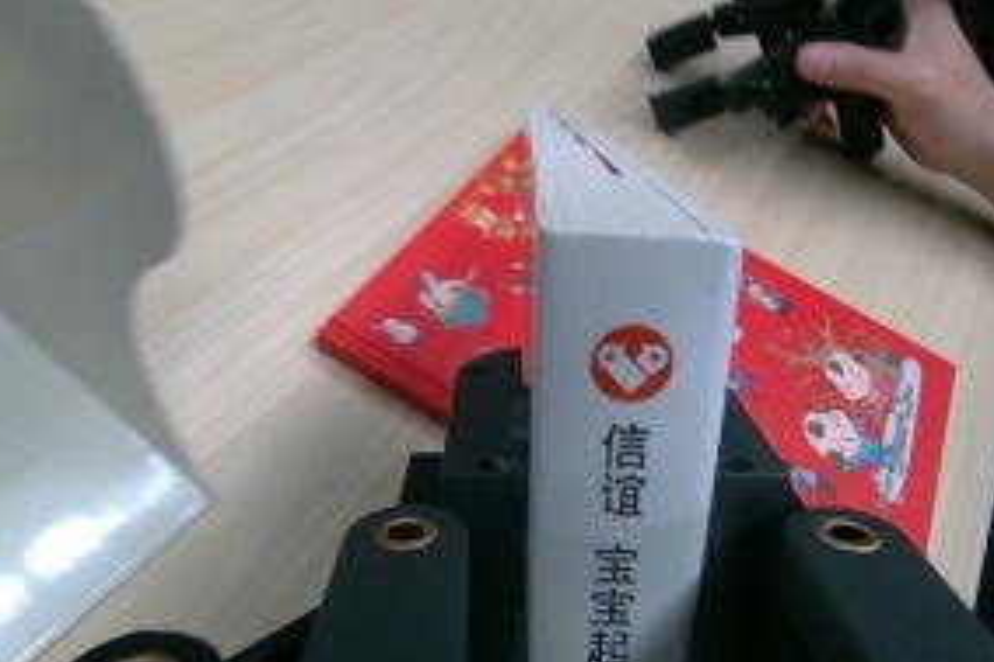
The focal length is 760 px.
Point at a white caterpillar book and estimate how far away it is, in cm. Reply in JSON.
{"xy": [635, 257], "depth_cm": 6.4}
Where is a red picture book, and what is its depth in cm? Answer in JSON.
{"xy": [841, 387], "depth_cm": 33.9}
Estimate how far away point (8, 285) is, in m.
0.248
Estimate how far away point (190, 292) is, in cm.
29.6
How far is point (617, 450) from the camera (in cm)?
7.1
